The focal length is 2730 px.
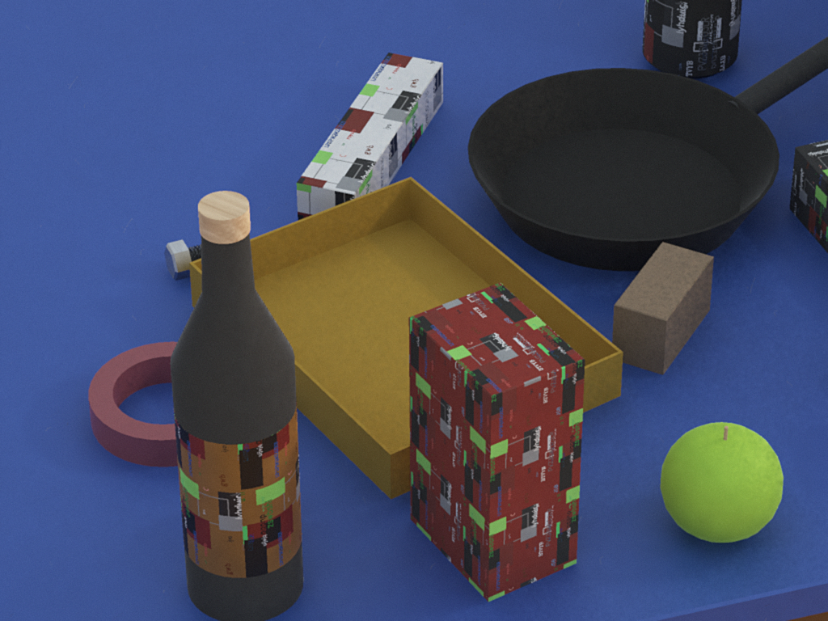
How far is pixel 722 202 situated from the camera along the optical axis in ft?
6.945

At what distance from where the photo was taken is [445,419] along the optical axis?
1729mm

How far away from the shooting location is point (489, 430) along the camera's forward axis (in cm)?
167.9

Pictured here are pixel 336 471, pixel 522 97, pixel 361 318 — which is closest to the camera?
pixel 336 471

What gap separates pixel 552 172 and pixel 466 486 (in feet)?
1.567

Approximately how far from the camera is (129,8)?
236.2 centimetres

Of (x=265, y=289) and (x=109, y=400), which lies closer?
(x=109, y=400)

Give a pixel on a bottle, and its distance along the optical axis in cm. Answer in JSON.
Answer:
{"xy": [236, 433], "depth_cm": 165.5}

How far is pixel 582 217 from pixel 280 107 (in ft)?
0.953

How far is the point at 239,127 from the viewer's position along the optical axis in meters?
2.212

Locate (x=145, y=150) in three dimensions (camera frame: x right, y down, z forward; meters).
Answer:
(-0.215, -0.128, 2.186)

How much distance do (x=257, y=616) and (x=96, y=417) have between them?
0.711 ft

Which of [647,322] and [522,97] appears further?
[522,97]

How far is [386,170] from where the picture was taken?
213.1 centimetres

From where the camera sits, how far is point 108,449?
1886 mm

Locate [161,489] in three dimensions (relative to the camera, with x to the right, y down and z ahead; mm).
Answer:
(-172, 122, 1855)

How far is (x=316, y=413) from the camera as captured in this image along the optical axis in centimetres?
190.0

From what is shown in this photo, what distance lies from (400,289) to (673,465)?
1.074 feet
